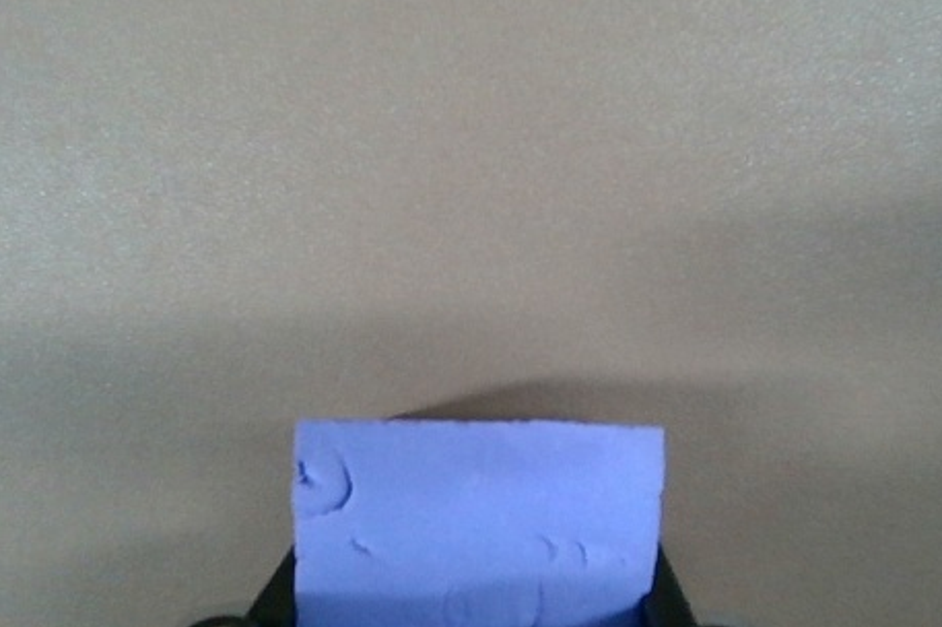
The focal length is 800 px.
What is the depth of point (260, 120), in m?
0.18
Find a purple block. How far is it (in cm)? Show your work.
Location: (477, 555)
Opposite edges: (298, 595), (638, 600)
Size in the image = √((638 − 298)² + (600 − 595)²) = 340 px
Physical size ≈ 5.4 cm
Depth = focal length × physical size ÷ size in the image = 800 × 5.4 ÷ 340 = 12.7 cm
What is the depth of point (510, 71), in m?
0.17
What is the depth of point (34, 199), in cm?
17.8
